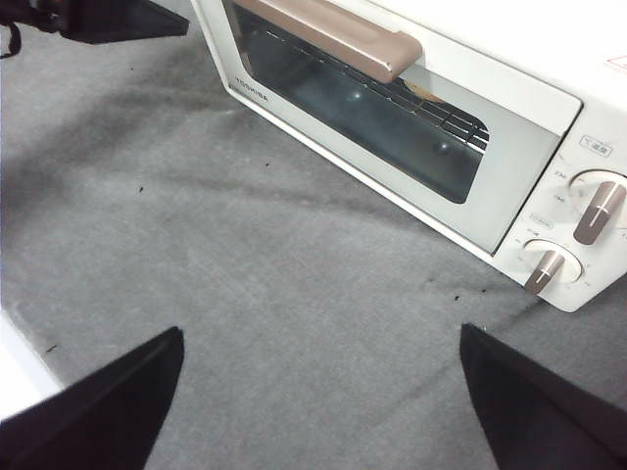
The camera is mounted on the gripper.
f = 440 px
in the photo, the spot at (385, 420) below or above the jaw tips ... Below.
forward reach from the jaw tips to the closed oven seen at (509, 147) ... 13.5 cm.
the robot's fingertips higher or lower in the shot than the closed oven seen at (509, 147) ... Lower.
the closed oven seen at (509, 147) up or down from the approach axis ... Up.
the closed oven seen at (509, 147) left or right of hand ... Right.
